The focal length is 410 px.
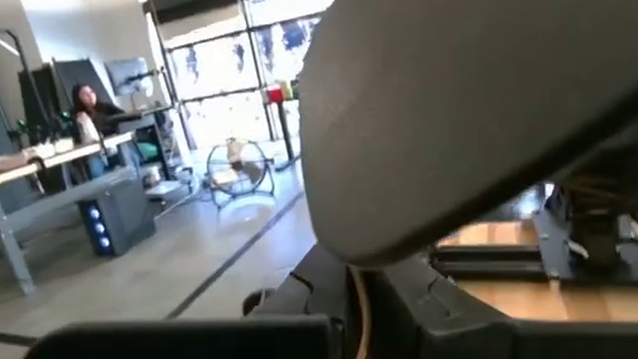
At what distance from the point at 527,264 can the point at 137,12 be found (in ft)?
17.081

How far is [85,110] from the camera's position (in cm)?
344.5

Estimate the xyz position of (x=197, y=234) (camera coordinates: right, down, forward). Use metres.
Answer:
(-0.974, 0.436, 3.294)

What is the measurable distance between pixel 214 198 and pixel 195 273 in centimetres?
136.1

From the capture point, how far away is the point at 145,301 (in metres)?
2.432

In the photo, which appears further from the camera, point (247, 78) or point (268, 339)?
point (247, 78)

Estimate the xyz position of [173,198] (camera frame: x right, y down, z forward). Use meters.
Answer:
(-1.432, 0.186, 4.036)

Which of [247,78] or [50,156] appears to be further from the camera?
[247,78]

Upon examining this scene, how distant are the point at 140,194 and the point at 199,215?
0.545 m

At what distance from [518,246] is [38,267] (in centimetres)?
366.4

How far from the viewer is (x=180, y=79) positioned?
4816 mm

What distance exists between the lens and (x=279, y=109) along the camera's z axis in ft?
14.208

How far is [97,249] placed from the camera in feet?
10.530

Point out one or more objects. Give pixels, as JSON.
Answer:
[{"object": "grey blade", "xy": [482, 91]}]

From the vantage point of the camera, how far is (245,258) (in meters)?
2.710

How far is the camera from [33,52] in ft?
12.679

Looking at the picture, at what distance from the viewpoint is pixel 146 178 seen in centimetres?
409.3

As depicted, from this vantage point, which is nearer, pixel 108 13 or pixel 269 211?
pixel 269 211
